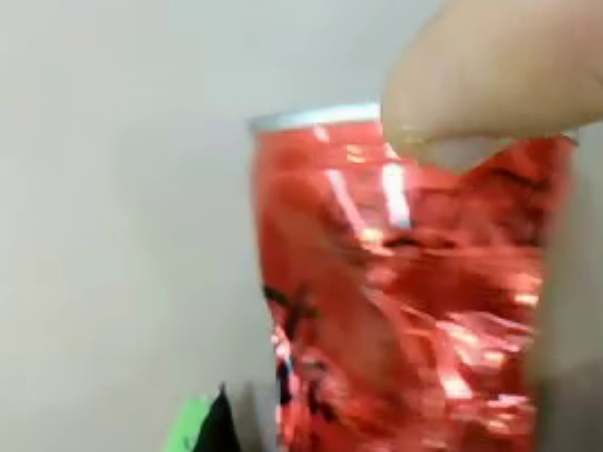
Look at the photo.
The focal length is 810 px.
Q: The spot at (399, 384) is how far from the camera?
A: Close to 11.1cm.
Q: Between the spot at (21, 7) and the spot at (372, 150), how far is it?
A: Best guess: 9.2cm.
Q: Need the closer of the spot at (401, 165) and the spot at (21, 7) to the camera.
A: The spot at (401, 165) is in front.
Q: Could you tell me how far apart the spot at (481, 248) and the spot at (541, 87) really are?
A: Around 2.5cm, point to point.
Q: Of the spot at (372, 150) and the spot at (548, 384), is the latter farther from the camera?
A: yes
